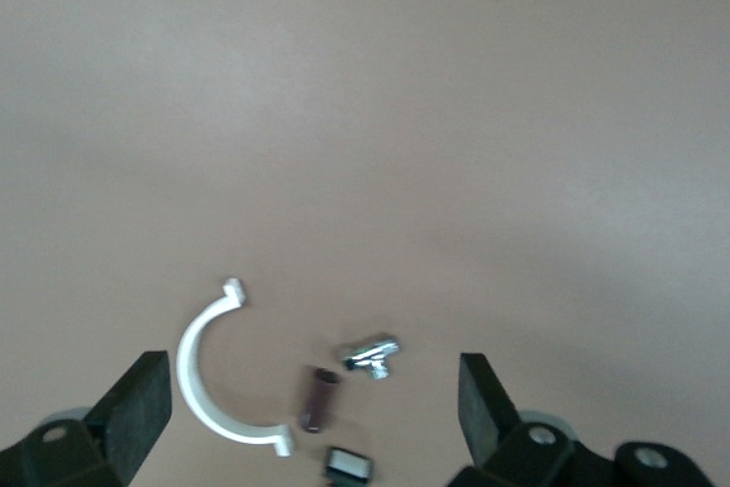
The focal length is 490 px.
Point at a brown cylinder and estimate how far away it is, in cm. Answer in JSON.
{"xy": [325, 380], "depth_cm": 52.2}
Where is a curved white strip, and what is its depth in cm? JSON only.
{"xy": [228, 426], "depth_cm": 54.3}
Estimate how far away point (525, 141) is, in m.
0.506
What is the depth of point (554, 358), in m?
0.518
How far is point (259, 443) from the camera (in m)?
0.531
